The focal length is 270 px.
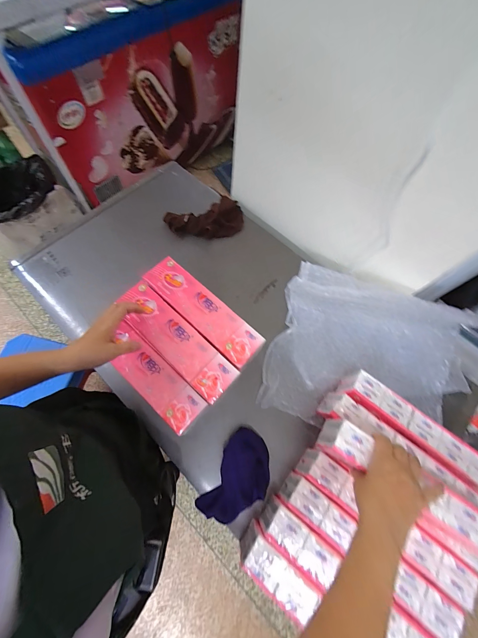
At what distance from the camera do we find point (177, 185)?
74.9 centimetres

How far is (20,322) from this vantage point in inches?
56.67

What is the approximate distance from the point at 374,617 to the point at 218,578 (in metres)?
1.161

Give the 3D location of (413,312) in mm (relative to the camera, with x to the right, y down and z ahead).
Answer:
(366, -19, 585)

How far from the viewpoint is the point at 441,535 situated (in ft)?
1.489

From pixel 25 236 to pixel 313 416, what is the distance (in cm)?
148.1

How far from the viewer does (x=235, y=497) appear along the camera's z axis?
48.6 cm

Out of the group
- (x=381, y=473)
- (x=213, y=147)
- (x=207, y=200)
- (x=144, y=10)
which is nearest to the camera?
(x=381, y=473)

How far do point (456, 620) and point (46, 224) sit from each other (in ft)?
5.636

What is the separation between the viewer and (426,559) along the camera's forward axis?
1.434 ft

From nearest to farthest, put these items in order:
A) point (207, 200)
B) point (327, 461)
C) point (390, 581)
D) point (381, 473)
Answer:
point (390, 581)
point (381, 473)
point (327, 461)
point (207, 200)

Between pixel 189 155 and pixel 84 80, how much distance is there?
0.855 meters

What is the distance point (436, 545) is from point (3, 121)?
1.907 metres

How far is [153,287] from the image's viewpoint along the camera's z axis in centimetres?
53.0

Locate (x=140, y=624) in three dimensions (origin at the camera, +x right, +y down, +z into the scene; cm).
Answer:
(-37.9, 113.6, 106.8)

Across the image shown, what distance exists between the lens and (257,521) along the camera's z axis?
49.0 centimetres

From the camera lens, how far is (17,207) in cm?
113.4

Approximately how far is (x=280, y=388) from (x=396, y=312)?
0.988ft

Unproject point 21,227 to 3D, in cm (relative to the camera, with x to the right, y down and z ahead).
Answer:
(-103.5, -43.7, 119.2)

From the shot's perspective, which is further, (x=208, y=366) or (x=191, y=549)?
(x=191, y=549)

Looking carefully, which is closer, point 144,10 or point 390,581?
point 390,581

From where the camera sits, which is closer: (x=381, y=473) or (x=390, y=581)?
(x=390, y=581)

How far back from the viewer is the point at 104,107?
112.6cm
